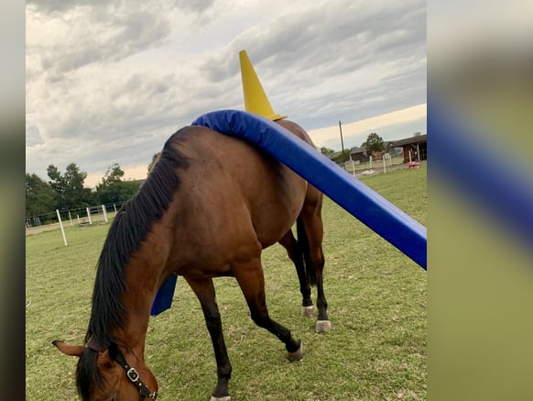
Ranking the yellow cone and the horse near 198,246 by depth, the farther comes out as the yellow cone.
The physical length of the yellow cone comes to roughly 0.47 m.
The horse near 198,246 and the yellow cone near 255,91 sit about 1.41 m from each other.
